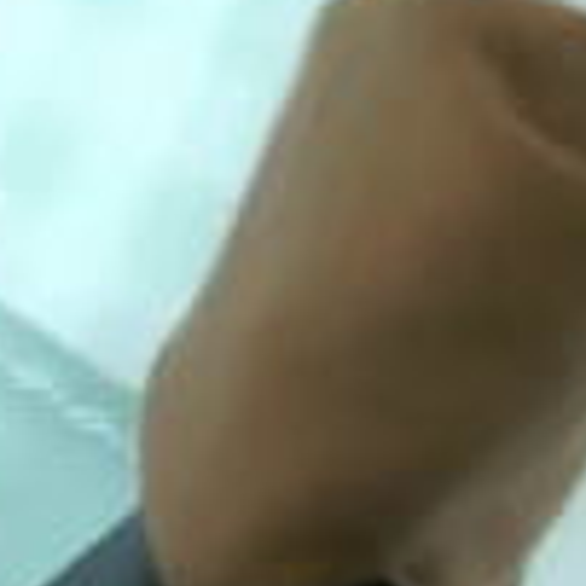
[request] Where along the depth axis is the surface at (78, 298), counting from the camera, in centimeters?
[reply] ~51.0 centimeters
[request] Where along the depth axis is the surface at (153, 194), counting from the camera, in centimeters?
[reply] ~48.7 centimeters
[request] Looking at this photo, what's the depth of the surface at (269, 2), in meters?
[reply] ~0.462 meters
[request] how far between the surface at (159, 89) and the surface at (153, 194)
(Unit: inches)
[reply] ~1.5 inches
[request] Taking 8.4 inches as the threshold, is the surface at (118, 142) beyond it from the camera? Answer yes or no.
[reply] Yes
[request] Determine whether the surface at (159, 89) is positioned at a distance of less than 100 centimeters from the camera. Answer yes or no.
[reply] Yes
